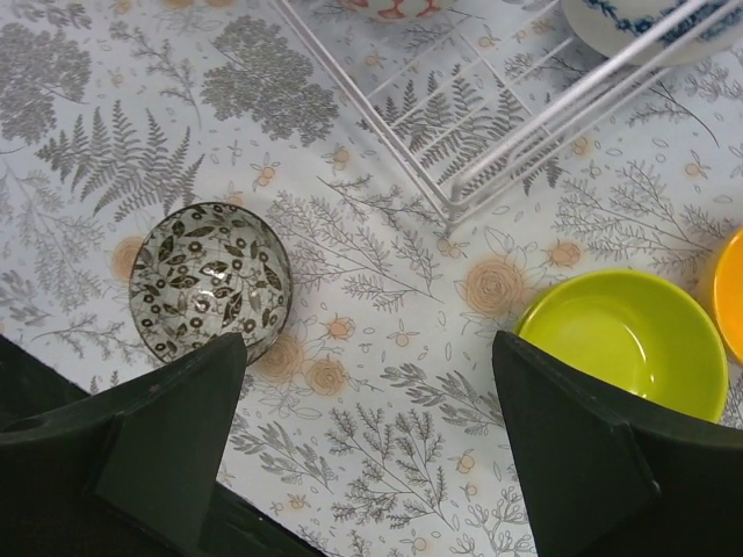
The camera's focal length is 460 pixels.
from the fingertips, is the orange bowl at 718,302 under 50 cm away
Write 1 for yes and 0 for no.
1
What's the along-axis gap between the gripper tips and the blue-and-white patterned bowl at 607,23?
20.5 cm
What's the along-axis gap between the gripper tips and the white dish rack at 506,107?
24.0 cm
